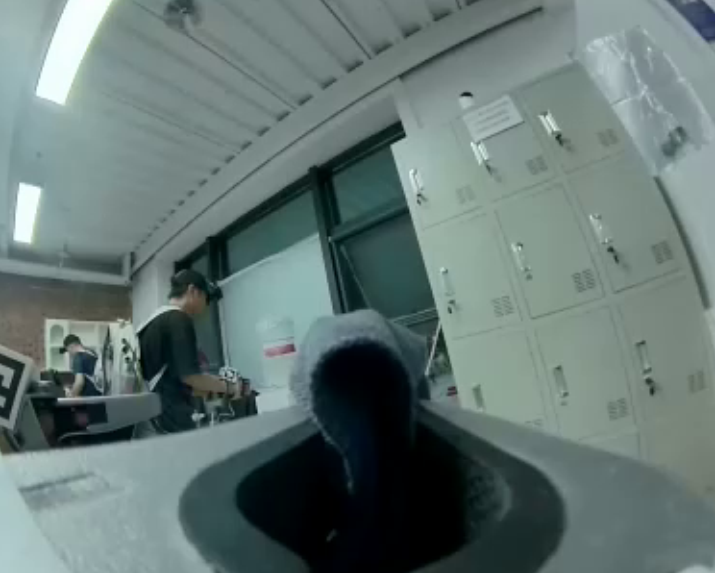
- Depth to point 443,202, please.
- About 1.099 meters.
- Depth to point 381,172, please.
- About 2.271 meters.
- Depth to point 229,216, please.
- About 2.998 meters.
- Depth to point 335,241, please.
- About 2.287 meters.
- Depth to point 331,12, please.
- About 1.334 meters.
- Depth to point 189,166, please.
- About 2.472 meters.
